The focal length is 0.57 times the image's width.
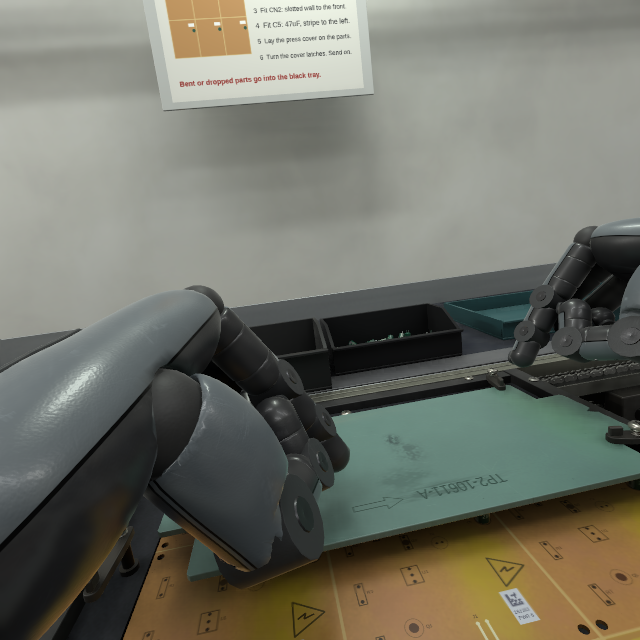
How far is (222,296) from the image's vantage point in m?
0.718

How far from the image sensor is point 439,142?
0.724m

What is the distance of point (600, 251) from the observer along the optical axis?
0.745ft

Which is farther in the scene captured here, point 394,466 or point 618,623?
point 394,466

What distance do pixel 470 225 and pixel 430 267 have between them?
0.117 metres

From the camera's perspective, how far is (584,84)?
74.2cm

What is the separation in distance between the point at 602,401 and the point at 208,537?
1.282ft

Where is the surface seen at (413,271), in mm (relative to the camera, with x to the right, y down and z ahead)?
(191, -99, 761)

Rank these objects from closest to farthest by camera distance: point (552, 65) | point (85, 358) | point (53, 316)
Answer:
1. point (85, 358)
2. point (53, 316)
3. point (552, 65)

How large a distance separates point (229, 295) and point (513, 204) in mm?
605

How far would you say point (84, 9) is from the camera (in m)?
0.610

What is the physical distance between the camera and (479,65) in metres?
0.709

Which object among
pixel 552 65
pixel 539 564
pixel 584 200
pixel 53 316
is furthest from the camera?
pixel 584 200

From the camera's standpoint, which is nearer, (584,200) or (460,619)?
(460,619)

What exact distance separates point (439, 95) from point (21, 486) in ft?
2.758

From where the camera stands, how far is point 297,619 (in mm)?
134

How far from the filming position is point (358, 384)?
13.03 inches

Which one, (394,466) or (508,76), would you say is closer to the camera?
(394,466)

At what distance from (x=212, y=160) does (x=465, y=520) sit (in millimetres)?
684

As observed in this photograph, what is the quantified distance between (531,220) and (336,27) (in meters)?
0.522

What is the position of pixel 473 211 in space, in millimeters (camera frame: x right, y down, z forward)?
(312, -220, 756)

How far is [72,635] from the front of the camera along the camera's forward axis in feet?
0.454

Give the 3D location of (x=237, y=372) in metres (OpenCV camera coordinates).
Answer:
(-0.031, 0.020, 0.141)
